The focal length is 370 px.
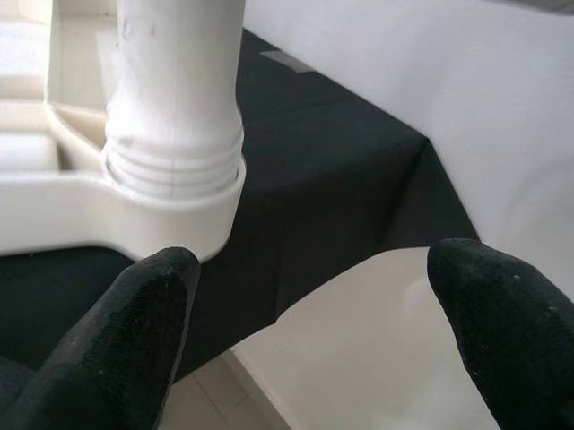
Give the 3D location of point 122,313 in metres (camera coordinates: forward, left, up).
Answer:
(0.067, 0.030, -0.018)

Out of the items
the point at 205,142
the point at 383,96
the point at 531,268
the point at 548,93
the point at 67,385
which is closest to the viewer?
the point at 67,385

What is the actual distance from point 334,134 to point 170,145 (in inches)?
7.81

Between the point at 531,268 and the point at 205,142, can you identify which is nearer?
the point at 531,268

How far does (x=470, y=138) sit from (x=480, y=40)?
7.9 centimetres

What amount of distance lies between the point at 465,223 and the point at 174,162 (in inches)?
11.34

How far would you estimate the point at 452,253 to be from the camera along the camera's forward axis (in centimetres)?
8.9

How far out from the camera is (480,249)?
85mm

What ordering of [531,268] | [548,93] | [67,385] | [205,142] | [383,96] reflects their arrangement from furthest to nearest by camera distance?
[383,96] > [548,93] > [205,142] > [531,268] > [67,385]

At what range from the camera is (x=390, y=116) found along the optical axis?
1.237 ft

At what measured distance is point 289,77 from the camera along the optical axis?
0.399 meters

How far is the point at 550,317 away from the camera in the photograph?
2.46 inches

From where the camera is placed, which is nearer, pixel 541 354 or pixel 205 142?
pixel 541 354

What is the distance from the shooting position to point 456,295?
8.4cm

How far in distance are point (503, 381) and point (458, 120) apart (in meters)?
0.304

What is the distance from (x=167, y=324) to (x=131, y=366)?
14 millimetres

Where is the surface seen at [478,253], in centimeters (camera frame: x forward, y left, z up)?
(8.3, -4.2, -0.8)

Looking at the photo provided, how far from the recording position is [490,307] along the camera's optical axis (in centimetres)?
7.4

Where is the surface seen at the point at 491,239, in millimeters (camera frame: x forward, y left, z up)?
(336, -184, -21)

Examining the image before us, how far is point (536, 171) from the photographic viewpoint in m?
0.296

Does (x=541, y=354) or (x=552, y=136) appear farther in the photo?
(x=552, y=136)

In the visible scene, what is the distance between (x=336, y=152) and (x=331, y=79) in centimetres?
14.7

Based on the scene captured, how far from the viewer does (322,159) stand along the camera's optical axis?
297 mm
